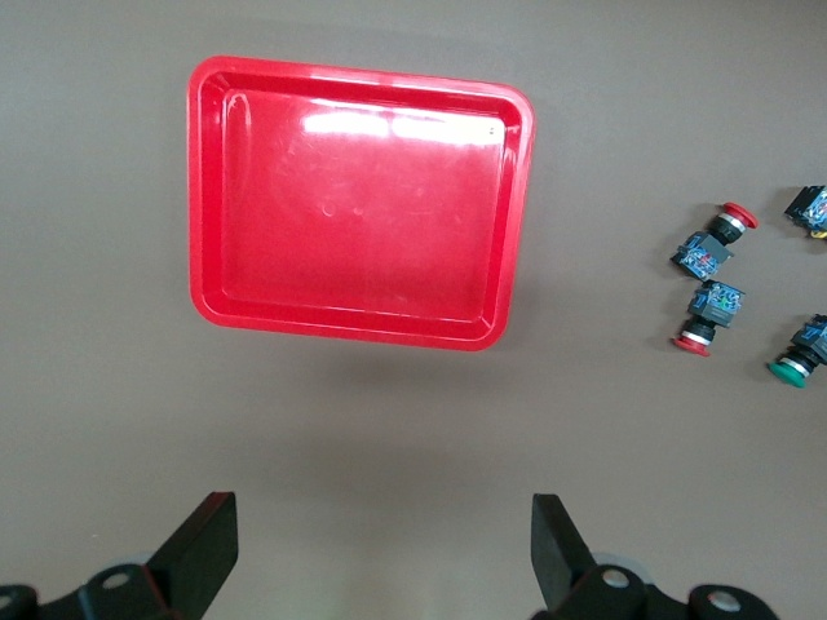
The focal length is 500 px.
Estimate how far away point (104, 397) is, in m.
0.586
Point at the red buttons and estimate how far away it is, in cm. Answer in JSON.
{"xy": [710, 247], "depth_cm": 50.0}
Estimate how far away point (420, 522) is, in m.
0.622
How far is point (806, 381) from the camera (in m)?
0.566
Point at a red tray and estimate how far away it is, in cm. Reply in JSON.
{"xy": [359, 78], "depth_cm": 47.0}
